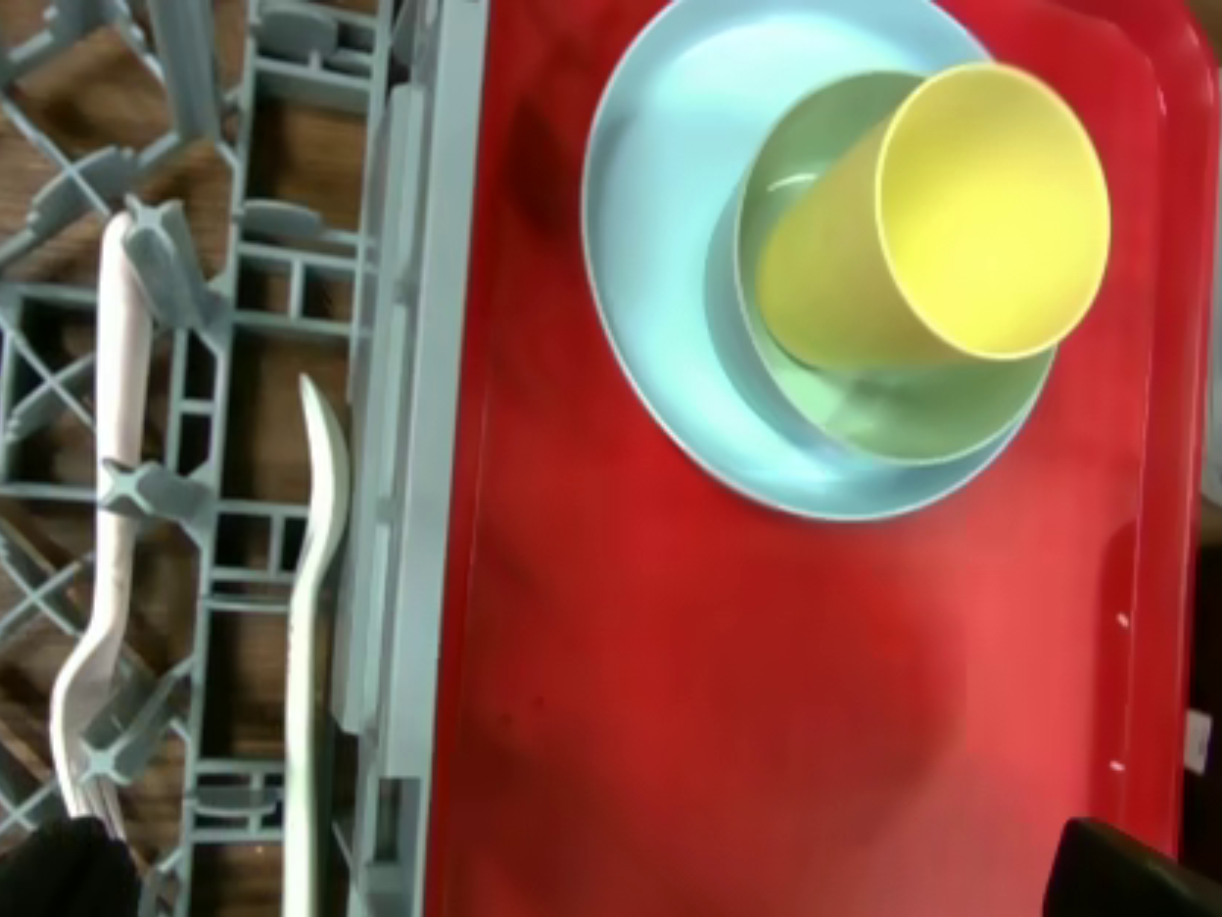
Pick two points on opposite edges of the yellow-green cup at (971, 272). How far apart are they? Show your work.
Physical size ≈ 7.4 cm
Opposite edges: (848, 149), (1048, 349)
Size in pixels = √((1048 - 848)² + (349 - 149)²) = 283 px
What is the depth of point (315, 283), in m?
0.274
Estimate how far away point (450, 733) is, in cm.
29.0
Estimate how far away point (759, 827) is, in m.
0.324
